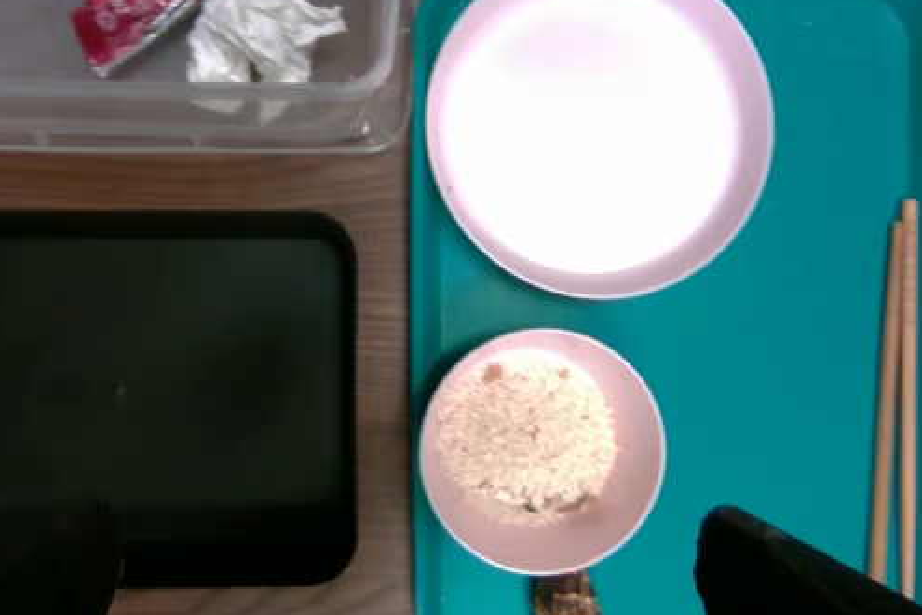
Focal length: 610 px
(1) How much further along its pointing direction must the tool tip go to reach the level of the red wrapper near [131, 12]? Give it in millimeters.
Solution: 262 millimeters
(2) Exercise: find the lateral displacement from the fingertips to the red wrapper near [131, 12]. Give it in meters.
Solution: left by 0.139 meters
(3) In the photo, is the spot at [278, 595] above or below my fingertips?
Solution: below
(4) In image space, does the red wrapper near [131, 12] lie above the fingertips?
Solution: yes
